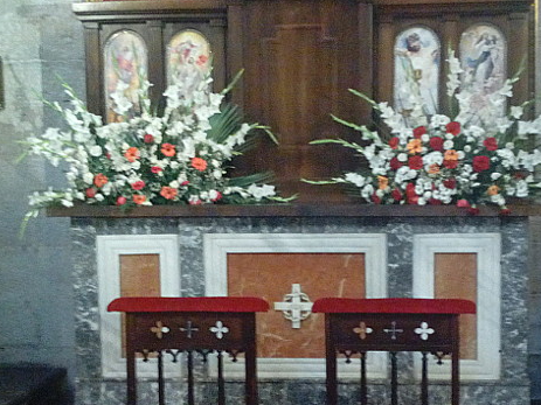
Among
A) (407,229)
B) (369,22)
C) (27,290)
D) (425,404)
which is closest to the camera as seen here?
(425,404)

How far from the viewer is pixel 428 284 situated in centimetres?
424

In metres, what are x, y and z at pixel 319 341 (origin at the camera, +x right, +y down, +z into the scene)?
(0.27, 0.76, 4.37)

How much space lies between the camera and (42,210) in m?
5.89

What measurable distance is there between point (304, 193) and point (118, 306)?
6.14 ft

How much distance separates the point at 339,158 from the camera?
5.17m

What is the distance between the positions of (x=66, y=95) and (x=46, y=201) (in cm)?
142

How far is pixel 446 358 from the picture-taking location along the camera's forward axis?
4.22m

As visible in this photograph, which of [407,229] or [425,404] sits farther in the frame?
[407,229]

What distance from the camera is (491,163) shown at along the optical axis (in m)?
4.17

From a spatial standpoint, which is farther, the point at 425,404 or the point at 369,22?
the point at 369,22

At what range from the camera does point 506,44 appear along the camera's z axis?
502cm

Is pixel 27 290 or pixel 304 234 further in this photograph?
pixel 27 290

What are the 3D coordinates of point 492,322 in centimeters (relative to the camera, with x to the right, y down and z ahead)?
(118, 64, 420)

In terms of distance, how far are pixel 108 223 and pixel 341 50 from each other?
1825 mm

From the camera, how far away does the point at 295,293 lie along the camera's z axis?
4.34 metres

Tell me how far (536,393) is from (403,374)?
1.55 m

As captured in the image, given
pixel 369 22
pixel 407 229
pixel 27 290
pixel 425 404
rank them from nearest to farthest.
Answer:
pixel 425 404 → pixel 407 229 → pixel 369 22 → pixel 27 290

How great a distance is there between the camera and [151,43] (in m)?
5.38

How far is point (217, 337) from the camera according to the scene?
343cm

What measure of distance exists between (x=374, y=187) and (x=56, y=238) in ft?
8.55

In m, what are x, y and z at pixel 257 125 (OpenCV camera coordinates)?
(-0.08, -0.47, 4.94)

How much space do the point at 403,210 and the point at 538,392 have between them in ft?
6.68
